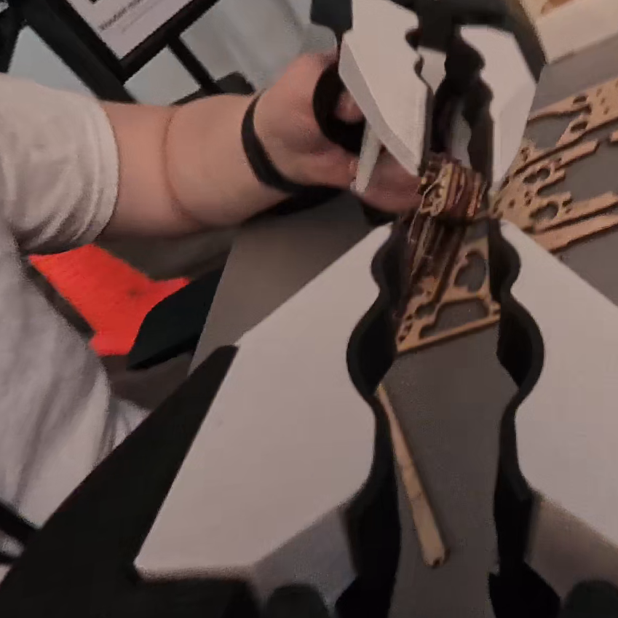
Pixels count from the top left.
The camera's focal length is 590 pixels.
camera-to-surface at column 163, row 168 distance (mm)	476
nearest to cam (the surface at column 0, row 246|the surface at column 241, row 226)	surface at column 0, row 246
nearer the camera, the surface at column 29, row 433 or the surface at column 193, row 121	surface at column 29, row 433
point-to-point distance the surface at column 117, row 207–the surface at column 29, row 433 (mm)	172
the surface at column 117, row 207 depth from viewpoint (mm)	477
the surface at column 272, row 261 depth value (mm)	428
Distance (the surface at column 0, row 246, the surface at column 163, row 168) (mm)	118
